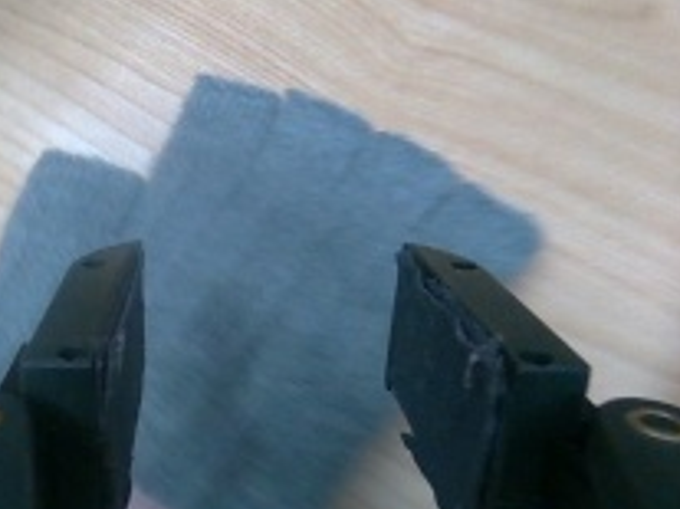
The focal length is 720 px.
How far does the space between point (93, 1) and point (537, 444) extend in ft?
0.630

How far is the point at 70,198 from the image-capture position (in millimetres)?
167

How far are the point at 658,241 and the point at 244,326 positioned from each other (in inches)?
3.98

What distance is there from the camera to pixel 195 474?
13.4 cm

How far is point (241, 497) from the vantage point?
134 millimetres

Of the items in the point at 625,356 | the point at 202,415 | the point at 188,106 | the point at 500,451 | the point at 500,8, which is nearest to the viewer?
the point at 500,451

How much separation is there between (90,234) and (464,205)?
87 mm

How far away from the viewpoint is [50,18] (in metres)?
0.205

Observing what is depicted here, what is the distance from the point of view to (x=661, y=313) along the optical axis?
0.578ft

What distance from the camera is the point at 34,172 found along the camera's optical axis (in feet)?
0.565

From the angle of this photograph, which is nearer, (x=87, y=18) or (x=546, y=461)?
(x=546, y=461)

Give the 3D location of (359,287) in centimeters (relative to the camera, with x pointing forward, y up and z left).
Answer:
(16.0, -0.7, -0.4)

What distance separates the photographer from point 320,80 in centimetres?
20.1

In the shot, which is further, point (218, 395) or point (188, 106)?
point (188, 106)

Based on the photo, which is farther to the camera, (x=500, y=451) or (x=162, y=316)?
(x=162, y=316)

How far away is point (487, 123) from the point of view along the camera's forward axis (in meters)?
0.198

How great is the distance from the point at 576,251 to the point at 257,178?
0.077m

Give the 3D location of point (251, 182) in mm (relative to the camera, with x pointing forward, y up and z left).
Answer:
(173, 17, 22)

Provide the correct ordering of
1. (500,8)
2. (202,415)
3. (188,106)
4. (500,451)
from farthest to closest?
(500,8) > (188,106) > (202,415) > (500,451)

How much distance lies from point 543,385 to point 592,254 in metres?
0.119

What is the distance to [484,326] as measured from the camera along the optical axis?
75 mm

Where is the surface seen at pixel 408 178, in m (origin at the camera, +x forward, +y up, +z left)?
(0.175, 0.018, -0.015)

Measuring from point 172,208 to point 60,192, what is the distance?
0.095 feet
